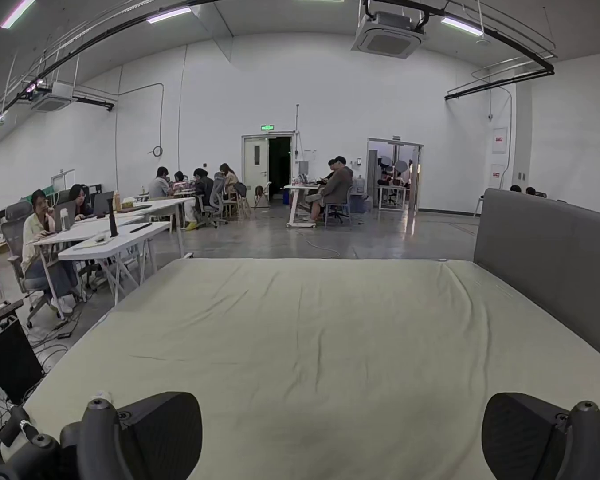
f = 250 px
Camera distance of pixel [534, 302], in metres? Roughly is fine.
Estimated at 0.82 m.
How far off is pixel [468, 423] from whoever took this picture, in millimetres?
Roughly 370 mm from the viewpoint.
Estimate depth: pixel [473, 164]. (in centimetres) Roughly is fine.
659 cm from the camera.
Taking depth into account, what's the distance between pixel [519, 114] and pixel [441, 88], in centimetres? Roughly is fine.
About 251 cm.
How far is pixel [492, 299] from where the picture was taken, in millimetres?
Roughly 899 mm.
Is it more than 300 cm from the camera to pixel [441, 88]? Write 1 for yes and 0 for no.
1
